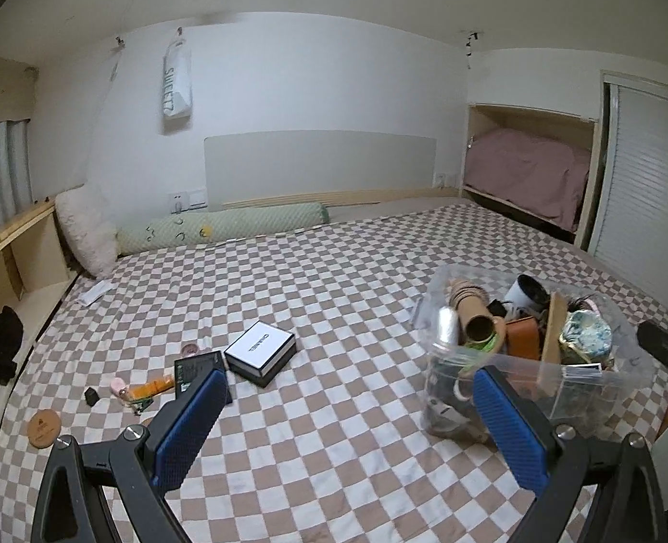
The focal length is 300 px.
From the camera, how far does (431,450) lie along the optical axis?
373 mm

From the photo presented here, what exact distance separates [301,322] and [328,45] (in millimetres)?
1161

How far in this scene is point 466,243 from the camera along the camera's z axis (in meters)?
1.078

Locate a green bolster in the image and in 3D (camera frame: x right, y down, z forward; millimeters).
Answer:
[225, 234], at (-423, -147, 1094)

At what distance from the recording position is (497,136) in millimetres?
1340

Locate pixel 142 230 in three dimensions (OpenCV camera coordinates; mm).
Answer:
(-749, -166, 977)

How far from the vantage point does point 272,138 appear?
114.0cm

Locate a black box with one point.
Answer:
[195,369]

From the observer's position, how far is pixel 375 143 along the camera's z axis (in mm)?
1317

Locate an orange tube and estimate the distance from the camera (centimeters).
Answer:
(152, 388), 46.1 centimeters

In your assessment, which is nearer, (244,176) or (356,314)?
(356,314)

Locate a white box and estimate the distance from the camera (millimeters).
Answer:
[261, 351], 523 millimeters

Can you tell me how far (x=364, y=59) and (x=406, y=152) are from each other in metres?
0.525

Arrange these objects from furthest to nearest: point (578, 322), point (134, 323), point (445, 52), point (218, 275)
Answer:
point (445, 52) → point (218, 275) → point (134, 323) → point (578, 322)

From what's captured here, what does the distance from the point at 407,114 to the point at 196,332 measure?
52.53 inches

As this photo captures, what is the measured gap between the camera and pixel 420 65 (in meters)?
1.197

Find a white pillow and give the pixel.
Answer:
(85, 231)

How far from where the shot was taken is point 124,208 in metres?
1.008

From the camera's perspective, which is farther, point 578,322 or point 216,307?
point 216,307

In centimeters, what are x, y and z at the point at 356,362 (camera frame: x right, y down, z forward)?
(4.4, 17.7, 56.1)

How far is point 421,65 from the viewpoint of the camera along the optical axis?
1198 mm

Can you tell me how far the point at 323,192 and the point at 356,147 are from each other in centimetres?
26.3

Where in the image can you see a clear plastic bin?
(585, 392)
